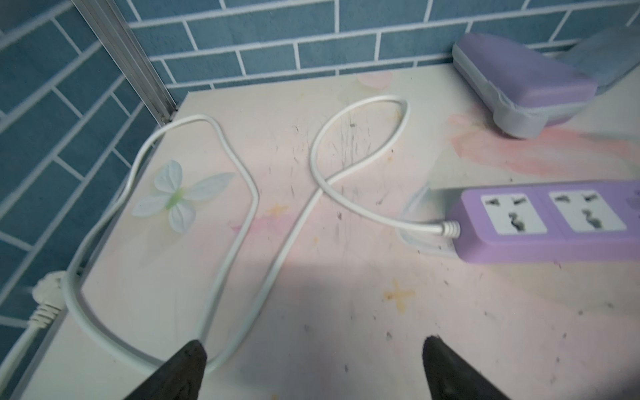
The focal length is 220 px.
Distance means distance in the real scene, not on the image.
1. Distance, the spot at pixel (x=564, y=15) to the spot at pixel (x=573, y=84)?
18.2 cm
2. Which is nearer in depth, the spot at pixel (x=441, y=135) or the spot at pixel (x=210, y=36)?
That's the spot at pixel (x=441, y=135).
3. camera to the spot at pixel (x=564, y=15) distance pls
Estimated at 30.1 cm.
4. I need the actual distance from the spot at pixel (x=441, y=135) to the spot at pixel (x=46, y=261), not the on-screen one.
Approximately 45.9 cm.
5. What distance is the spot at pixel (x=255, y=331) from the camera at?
Around 17.2 cm.
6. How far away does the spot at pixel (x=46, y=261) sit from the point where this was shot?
The spot at pixel (x=46, y=261) sits about 24.2 cm away.
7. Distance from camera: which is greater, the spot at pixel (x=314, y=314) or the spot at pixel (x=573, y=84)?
The farther one is the spot at pixel (x=573, y=84).
